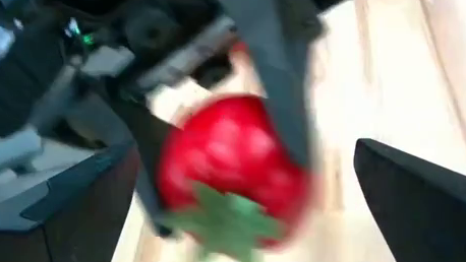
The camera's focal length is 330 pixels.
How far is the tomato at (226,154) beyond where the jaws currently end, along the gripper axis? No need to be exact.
9 mm forward.
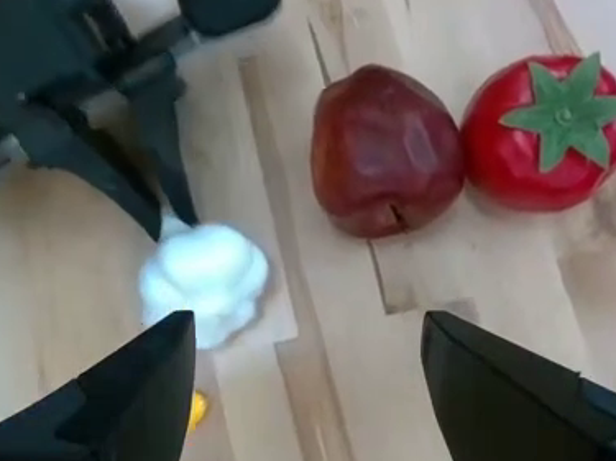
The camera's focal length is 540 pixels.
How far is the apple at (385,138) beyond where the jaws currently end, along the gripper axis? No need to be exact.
123 mm forward.
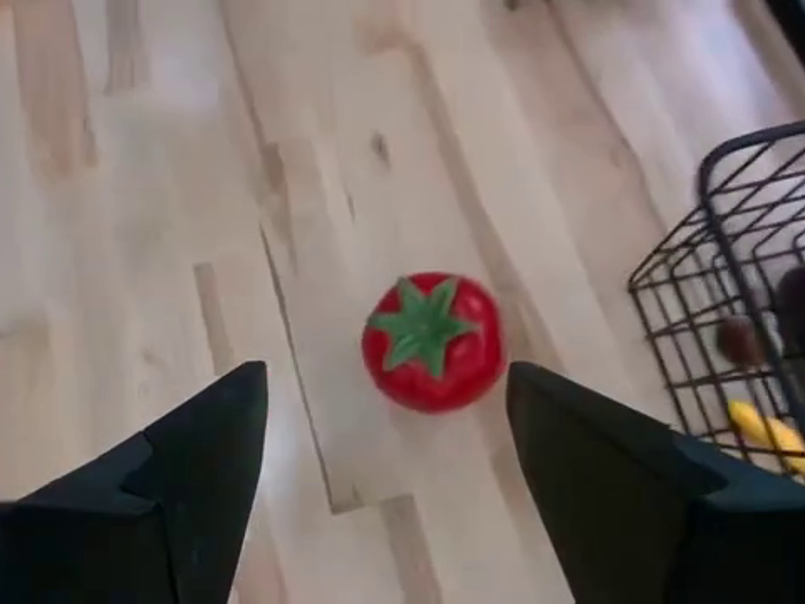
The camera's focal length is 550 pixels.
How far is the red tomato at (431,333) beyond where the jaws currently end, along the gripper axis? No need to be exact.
127 mm forward.
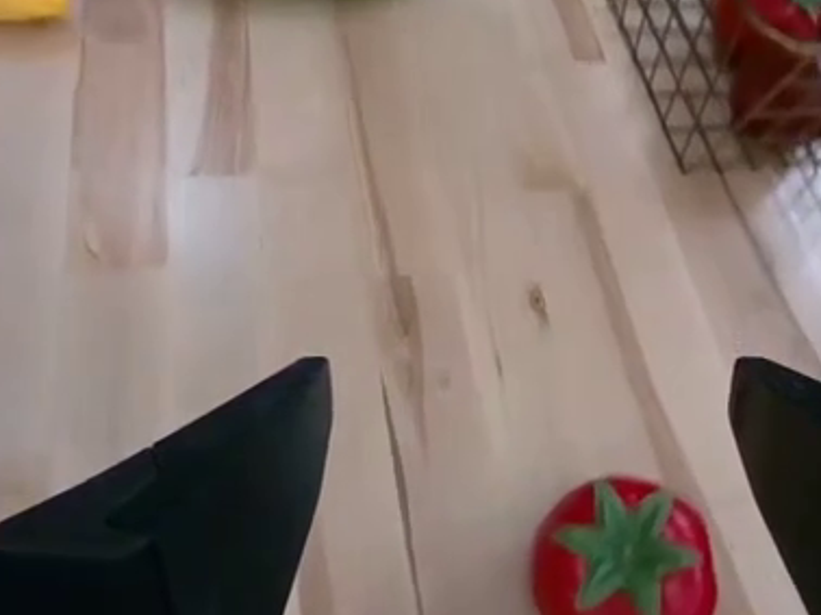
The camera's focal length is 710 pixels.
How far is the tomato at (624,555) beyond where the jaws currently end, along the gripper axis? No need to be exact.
97 mm forward.
